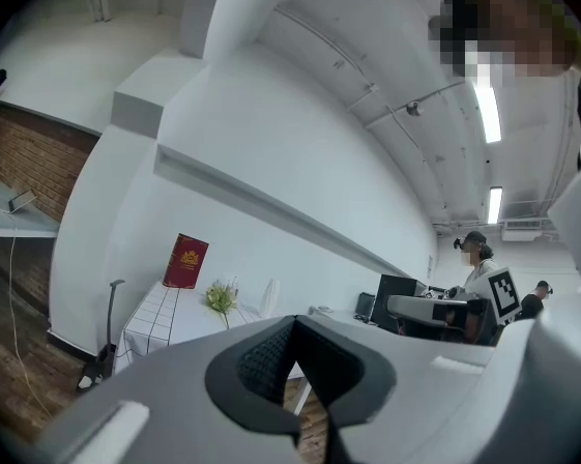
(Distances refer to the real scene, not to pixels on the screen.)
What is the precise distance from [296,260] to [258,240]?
0.380 m

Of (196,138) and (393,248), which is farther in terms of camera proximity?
(393,248)

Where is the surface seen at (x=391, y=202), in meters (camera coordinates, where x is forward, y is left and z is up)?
(1.953, -1.425, 0.434)

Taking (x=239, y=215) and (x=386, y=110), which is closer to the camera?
(x=239, y=215)

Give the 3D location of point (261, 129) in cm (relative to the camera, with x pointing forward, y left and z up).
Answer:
(107.4, 22.3, 77.6)

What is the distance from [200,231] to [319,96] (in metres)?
1.791

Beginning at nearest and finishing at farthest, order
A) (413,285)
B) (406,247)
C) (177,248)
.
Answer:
1. (177,248)
2. (413,285)
3. (406,247)

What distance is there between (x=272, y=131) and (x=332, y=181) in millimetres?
679

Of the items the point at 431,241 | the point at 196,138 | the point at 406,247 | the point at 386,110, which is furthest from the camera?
the point at 431,241

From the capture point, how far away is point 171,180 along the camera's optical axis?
91.0 cm

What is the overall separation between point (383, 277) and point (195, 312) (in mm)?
1487

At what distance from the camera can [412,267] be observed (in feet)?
7.460

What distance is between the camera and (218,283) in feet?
3.345

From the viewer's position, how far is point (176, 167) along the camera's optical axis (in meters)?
0.926

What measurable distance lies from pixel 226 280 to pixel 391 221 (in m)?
2.109

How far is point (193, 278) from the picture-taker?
2.491 feet

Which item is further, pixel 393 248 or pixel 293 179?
pixel 393 248

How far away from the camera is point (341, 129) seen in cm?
152.5

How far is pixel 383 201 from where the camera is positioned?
182.5cm

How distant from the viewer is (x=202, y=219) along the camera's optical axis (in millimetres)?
1004

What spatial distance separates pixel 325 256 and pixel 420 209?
2.719m

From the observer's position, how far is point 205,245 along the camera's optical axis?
0.809 metres

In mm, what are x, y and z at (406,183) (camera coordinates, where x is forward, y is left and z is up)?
(2306, -2020, 876)
